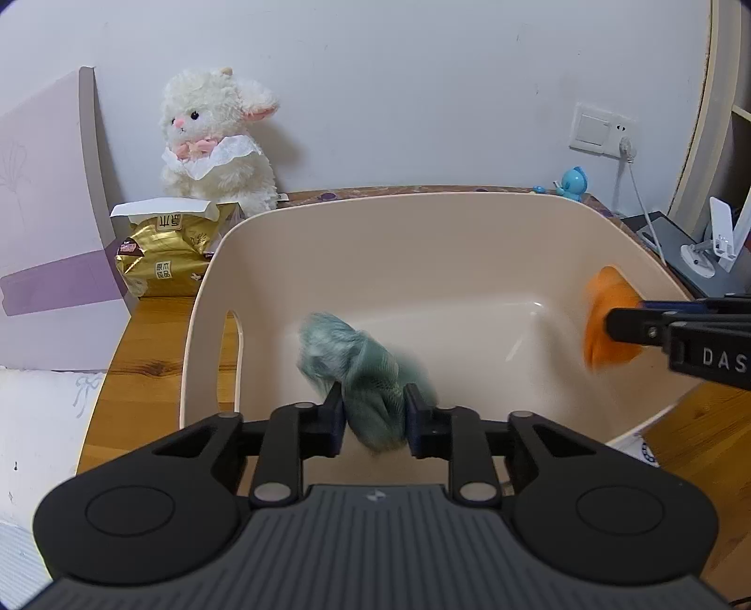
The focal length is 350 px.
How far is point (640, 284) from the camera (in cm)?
20.7
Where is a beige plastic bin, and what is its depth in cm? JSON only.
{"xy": [470, 282], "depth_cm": 30.3}
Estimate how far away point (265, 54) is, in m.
0.364
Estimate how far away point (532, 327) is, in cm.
29.9
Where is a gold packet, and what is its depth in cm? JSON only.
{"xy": [168, 250], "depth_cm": 31.2}
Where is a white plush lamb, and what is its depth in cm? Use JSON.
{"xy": [212, 157], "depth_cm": 33.4}
